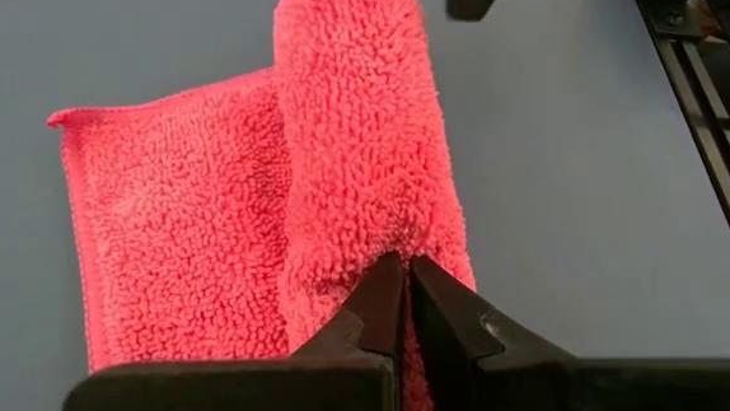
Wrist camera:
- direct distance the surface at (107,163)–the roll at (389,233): 4 inches
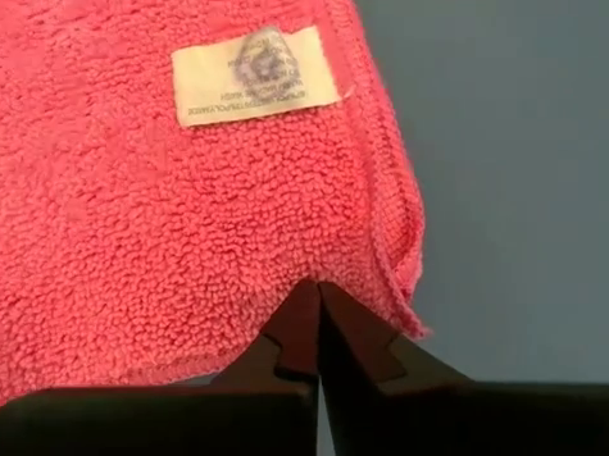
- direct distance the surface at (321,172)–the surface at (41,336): 4 inches
